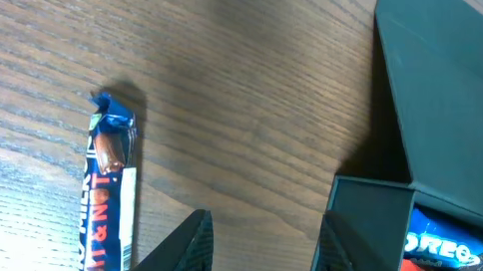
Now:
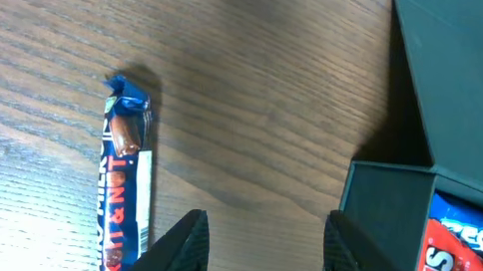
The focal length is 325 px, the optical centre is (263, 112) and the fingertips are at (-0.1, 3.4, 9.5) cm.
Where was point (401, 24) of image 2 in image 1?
[383, 43]
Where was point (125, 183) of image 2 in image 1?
[108, 200]
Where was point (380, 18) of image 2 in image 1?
[363, 37]
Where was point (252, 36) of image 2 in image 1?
[238, 54]
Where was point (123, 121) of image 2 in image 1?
[107, 138]
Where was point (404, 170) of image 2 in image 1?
[385, 186]
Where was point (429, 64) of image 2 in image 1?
[409, 82]
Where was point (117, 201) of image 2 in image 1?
[99, 219]
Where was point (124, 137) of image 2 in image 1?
[108, 155]
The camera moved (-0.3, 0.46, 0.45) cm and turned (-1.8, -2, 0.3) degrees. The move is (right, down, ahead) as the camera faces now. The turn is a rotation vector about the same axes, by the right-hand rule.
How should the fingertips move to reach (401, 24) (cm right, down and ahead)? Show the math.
Match in image 1: (383, 43)
Lens distortion: small
With the camera's turn undone = (383, 43) rotated by (1.8, 2, -0.3) degrees = (397, 31)
Parallax in y = 31 - 24 = 7 px, too small to triangulate
Depth by eye: about 27.7 cm
Right of the camera = (x - centre x) * depth / focal length = (401 - 263) * 27.7 / 325 = 11.8 cm
Down from the camera = (y - centre y) * depth / focal length = (24 - 112) * 27.7 / 325 = -7.5 cm
Offset = (right, down, depth) - fingertips = (11.8, -7.5, 27.7) - (-0.1, 3.4, 9.5) = (11.9, -10.9, 18.2) cm
If I closed now, would that point be between the fingertips? no
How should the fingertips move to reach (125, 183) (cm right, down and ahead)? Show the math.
Match in image 1: (108, 200)
Lens distortion: small
With the camera's turn undone = (108, 200) rotated by (1.8, 2, -0.3) degrees = (123, 189)
Parallax in y = 189 - 183 = 6 px, too small to triangulate
Depth by eye: about 18.2 cm
Right of the camera = (x - centre x) * depth / focal length = (125 - 263) * 18.2 / 325 = -7.7 cm
Down from the camera = (y - centre y) * depth / focal length = (183 - 112) * 18.2 / 325 = 4.0 cm
Offset = (right, down, depth) - fingertips = (-7.7, 4.0, 18.2) - (-0.1, 3.4, 9.5) = (-7.6, 0.6, 8.7) cm
If I closed now, would that point be between the fingertips? no
